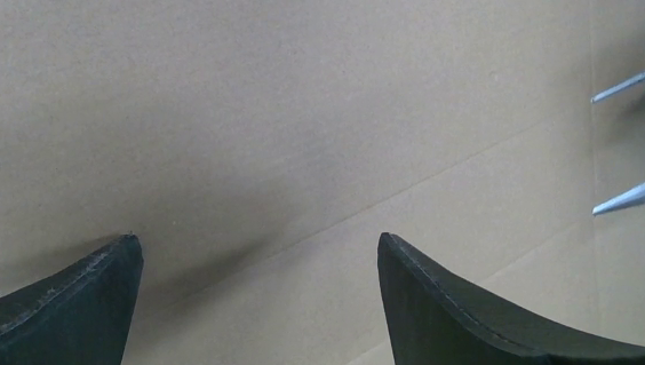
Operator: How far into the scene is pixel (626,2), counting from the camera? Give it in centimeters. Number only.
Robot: 23.7
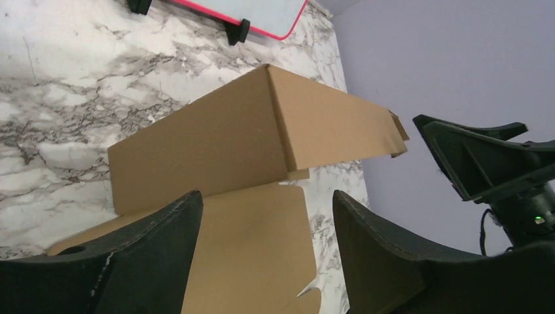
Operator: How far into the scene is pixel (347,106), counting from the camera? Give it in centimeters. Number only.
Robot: 22.6
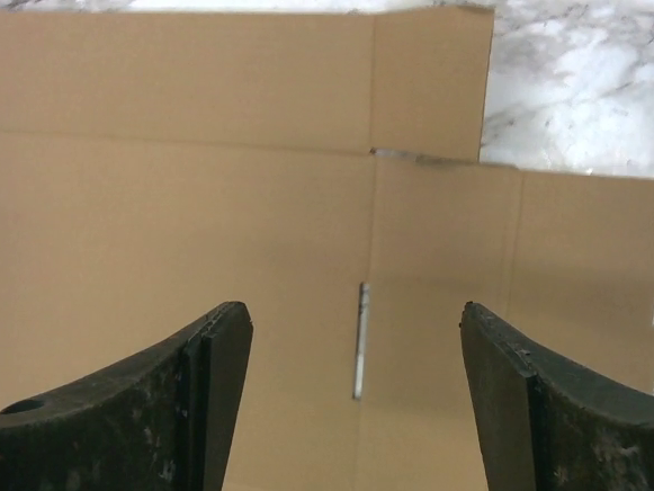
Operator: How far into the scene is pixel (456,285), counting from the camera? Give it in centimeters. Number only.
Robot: 22.2
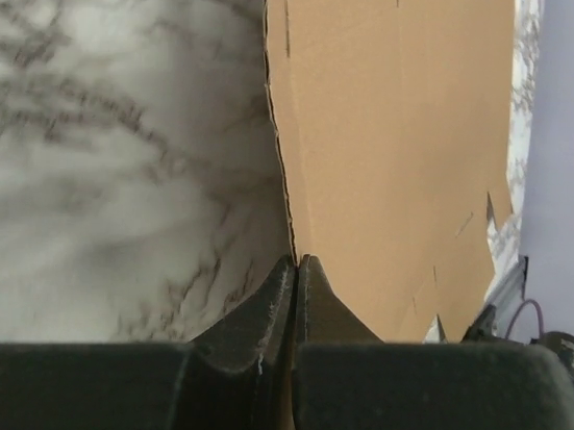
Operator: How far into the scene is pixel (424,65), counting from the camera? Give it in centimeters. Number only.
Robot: 35.3
